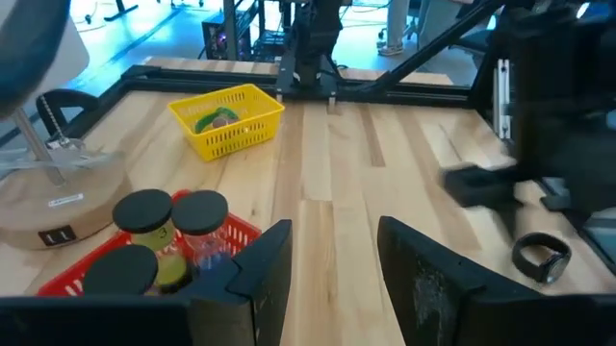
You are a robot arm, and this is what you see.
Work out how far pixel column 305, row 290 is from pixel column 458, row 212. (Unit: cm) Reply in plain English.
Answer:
distance from pixel column 305, row 290 to pixel column 458, row 212 is roughly 23.7 centimetres
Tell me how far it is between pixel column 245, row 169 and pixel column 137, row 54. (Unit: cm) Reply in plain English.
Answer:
The Euclidean distance from pixel column 245, row 169 to pixel column 137, row 54 measures 314.4 centimetres.
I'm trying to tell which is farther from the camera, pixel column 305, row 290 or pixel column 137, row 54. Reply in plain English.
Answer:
Comparing how far pixel column 305, row 290 and pixel column 137, row 54 are from the camera, the farther is pixel column 137, row 54.
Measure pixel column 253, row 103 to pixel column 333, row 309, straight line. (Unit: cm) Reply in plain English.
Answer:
Pixel column 333, row 309 lies at a distance from pixel column 253, row 103 of about 38.4 centimetres.
